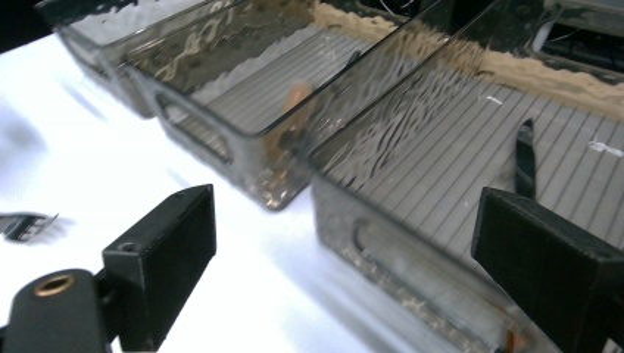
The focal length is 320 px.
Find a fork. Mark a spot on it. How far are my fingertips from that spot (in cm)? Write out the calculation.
Where the fingertips would meet: pixel (337, 195), depth ≈ 11.2 cm
Fork: pixel (22, 224), depth ≈ 24.1 cm
Ahead = object depth − fingertip depth = 24.1 − 11.2 = 12.9 cm
Right of the fingertips ≈ -22.8 cm
Down from the fingertips ≈ 3.0 cm
Distance = √(ahead² + right² + down²) = √(12.9² + (-22.8)² + 3.0²) = 26.4 cm
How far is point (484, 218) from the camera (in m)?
0.090
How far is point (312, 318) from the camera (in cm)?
18.2
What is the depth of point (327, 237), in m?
0.195
